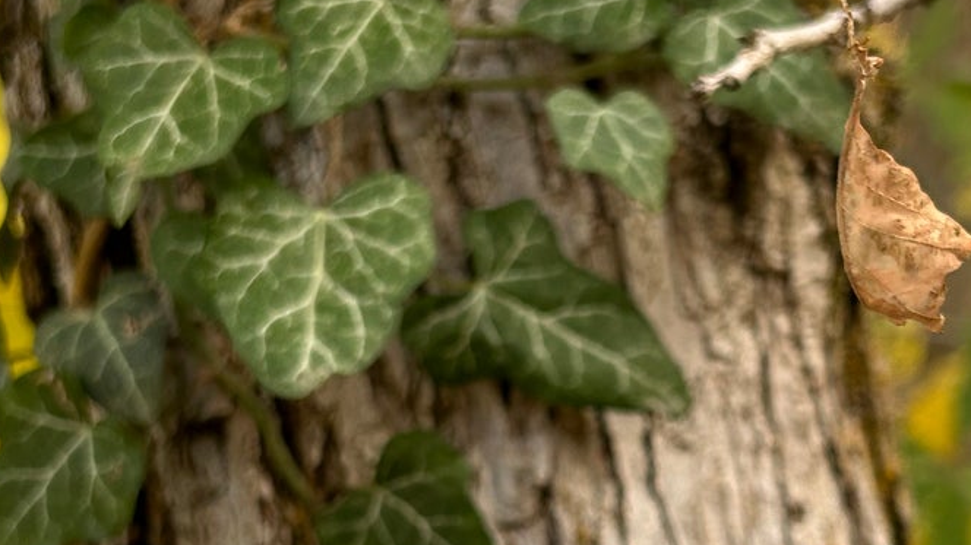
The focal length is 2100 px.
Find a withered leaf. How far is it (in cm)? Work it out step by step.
Position in the image: (894, 227)
Opposite edges: (864, 60), (930, 328)
Size in the image = sqrt((930 - 864)^2 + (328 - 60)^2) = 276 px
True size ≈ 3.7 cm
Depth = focal length * true size / size in the image = 2100 * 3.7 / 276 = 28.2 cm
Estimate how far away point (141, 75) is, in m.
0.363
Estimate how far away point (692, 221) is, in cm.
39.1
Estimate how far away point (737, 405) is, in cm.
39.8
